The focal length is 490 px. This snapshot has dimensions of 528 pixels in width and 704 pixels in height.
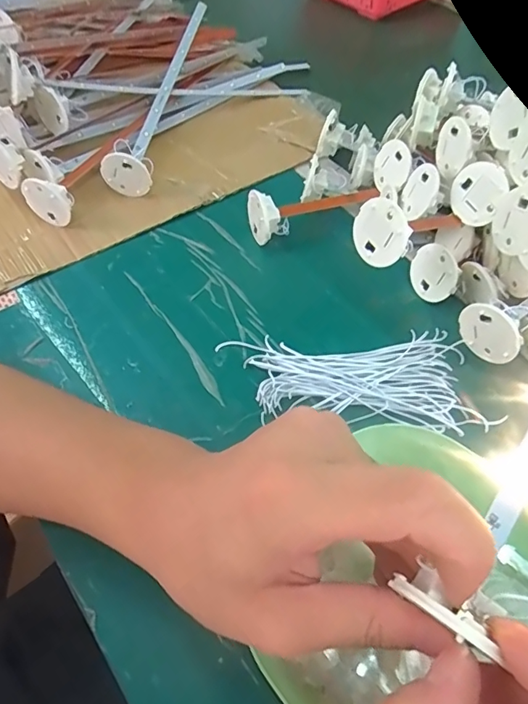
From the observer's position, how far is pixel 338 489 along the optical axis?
0.434 feet

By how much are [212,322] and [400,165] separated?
18.5cm

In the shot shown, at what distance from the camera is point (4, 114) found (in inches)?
14.43

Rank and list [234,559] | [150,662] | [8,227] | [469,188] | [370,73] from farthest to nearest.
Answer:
[370,73] → [8,227] → [469,188] → [150,662] → [234,559]

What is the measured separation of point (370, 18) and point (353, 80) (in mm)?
79

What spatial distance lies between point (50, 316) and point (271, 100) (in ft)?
1.094

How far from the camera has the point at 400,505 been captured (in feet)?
0.413

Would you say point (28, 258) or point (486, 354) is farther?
point (28, 258)

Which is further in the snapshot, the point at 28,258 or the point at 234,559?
the point at 28,258

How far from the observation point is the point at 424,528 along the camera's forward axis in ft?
0.407

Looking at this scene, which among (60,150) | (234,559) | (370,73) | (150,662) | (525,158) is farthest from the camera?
(370,73)

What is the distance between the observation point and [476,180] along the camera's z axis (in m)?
0.318

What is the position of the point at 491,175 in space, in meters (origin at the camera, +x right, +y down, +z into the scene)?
(0.144, -0.112, 0.309)

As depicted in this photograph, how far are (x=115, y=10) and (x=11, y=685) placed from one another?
2.242ft

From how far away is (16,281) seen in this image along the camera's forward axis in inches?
13.49

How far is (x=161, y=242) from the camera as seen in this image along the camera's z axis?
1.231ft

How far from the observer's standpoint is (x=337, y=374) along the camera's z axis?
30.2cm

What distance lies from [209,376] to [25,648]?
0.983ft

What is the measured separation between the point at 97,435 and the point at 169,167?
0.952 feet

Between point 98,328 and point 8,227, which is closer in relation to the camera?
point 98,328

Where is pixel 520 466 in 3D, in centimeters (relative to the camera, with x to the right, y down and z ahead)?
(8.7, 3.9, 16.6)

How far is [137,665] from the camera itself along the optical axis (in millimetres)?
216

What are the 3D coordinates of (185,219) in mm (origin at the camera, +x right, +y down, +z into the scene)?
(-62, -106, 389)
